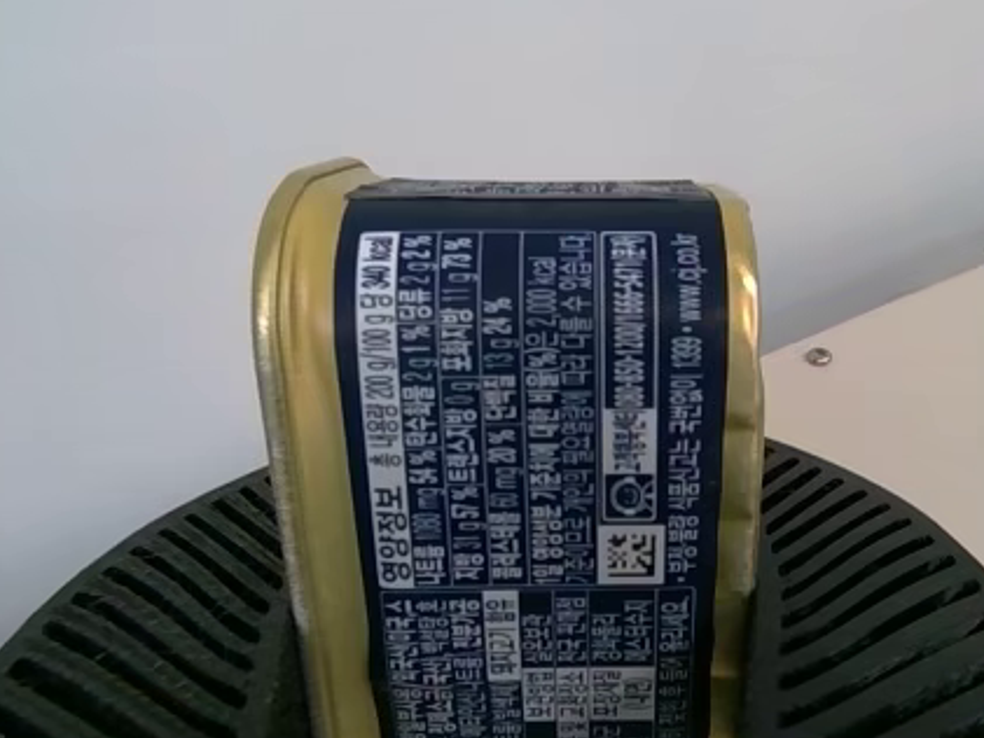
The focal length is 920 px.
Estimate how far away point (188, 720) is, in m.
0.083
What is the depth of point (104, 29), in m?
0.315
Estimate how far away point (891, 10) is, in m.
0.480
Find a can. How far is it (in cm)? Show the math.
Location: (534, 575)
Opposite edges: (284, 544), (755, 523)
Apparent size = √((755 - 284)² + (544 - 523)²) = 471 px
Real size ≈ 4.8 cm
Distance = focal length × real size / apparent size = 920 × 4.8 / 471 = 9.4 cm
